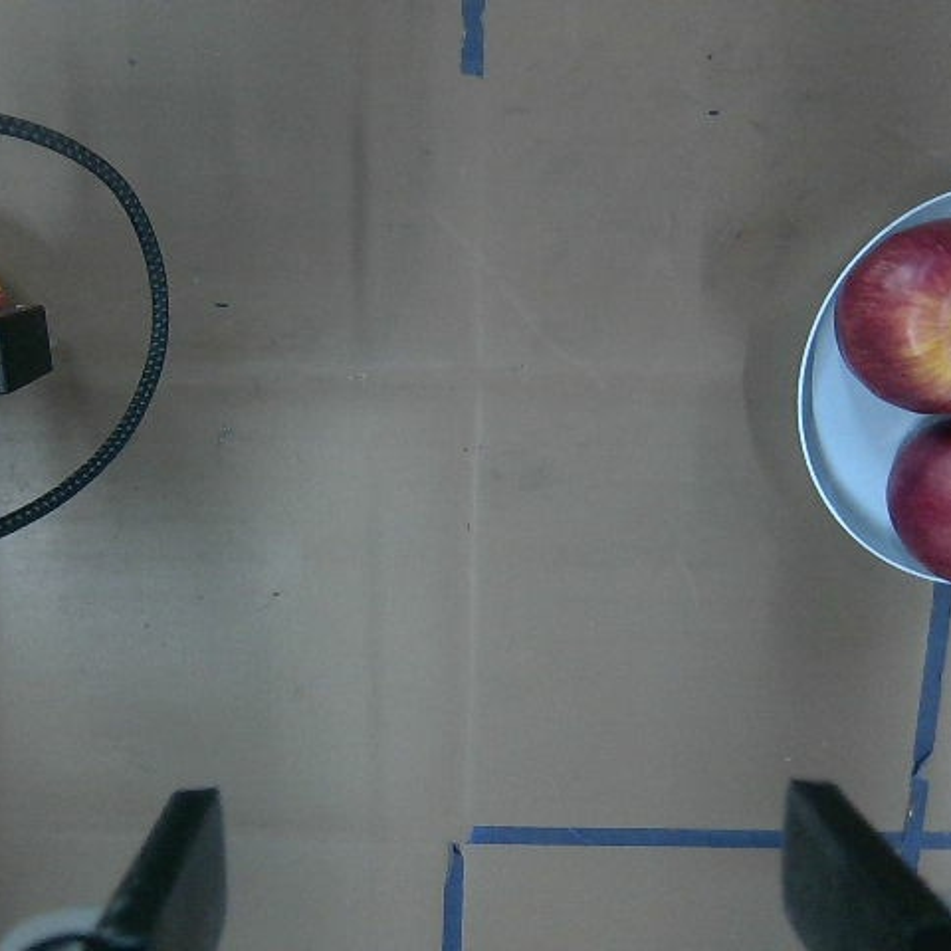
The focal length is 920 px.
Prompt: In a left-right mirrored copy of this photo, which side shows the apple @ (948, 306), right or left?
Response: left

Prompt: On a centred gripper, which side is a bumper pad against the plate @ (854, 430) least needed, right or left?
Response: left

